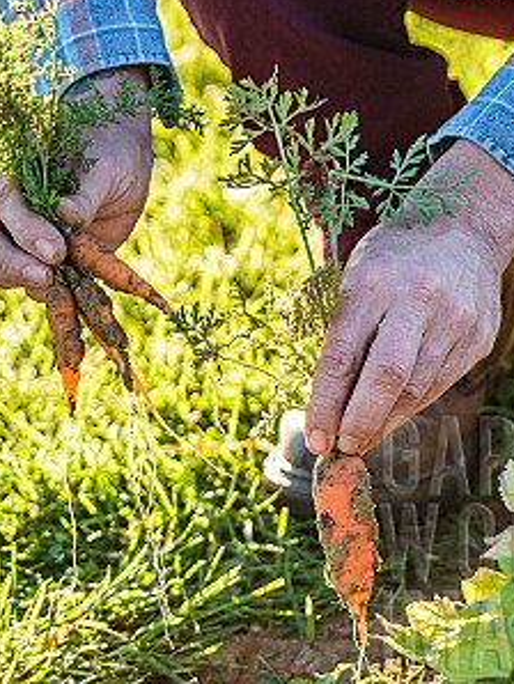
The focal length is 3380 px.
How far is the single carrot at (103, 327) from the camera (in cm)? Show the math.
Endpoints: (65, 265), (133, 387)
Physical size ≈ 7.8 cm
Size in the image = sqrt((133 - 65)^2 + (387 - 265)^2) = 140 px
Distance = focal length * physical size / size in the image = 3380 * 7.8 / 140 = 188.3 cm
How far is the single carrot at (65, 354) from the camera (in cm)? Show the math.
Endpoints: (54, 280), (77, 401)
Physical size ≈ 6.9 cm
Size in the image = sqrt((77 - 54)^2 + (401 - 280)^2) = 123 px
Distance = focal length * physical size / size in the image = 3380 * 6.9 / 123 = 189.6 cm
